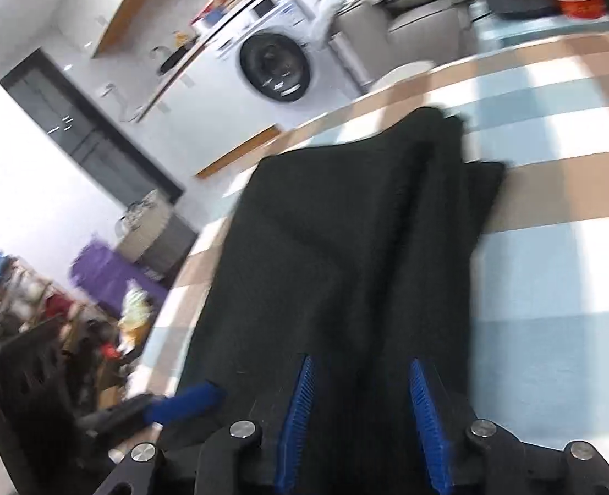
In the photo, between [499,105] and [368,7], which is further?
[368,7]

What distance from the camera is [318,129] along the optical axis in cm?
52.3

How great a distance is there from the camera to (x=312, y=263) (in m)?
0.260

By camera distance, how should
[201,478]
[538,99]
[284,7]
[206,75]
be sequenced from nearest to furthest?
[201,478]
[538,99]
[284,7]
[206,75]

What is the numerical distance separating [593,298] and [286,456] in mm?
166

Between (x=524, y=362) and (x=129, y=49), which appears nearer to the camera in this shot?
(x=524, y=362)

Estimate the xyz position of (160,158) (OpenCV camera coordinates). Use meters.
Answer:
(-1.505, -0.932, 3.198)

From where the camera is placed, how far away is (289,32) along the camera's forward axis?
1.690 metres

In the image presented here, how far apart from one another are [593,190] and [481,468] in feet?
0.672

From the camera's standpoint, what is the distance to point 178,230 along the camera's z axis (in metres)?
1.746

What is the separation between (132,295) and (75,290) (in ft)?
3.122

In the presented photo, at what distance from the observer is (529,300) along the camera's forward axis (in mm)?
153

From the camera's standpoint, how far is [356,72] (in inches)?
73.27

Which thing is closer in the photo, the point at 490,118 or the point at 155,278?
the point at 490,118

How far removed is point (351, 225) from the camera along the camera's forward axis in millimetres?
261

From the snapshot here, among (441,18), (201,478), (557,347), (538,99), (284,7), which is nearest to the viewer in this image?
(201,478)

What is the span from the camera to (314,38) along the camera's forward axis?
1.505 meters

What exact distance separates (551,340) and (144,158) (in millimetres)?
3575

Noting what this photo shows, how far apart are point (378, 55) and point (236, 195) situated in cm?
134.9

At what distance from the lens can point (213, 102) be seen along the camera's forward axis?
2505 millimetres

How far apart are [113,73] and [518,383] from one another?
3908 millimetres

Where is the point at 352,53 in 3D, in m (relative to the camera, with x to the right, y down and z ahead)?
(0.207, -1.010, 1.530)

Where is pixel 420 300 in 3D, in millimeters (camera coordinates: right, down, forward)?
(64, 29, 178)
